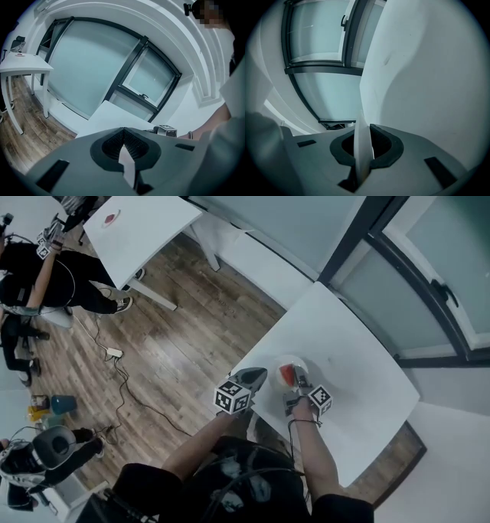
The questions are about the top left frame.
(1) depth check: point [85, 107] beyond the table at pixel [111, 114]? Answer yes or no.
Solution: yes
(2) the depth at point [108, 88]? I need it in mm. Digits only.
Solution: 845
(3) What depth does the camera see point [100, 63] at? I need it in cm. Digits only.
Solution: 73.2
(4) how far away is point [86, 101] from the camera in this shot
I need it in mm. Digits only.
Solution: 892
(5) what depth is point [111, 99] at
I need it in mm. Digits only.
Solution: 908
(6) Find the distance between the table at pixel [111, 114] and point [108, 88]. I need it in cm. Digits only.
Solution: 53.9
